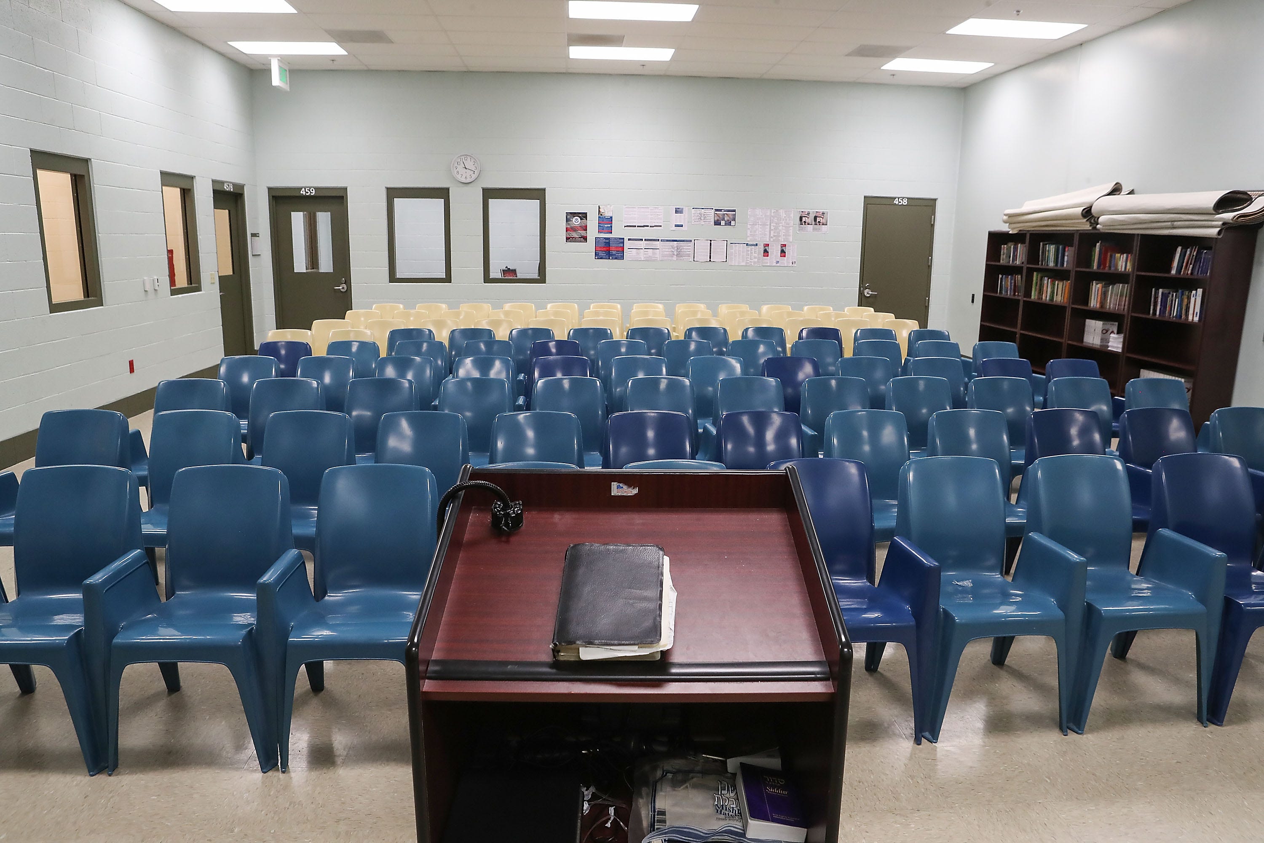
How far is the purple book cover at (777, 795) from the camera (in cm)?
170.6
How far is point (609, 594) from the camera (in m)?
1.459
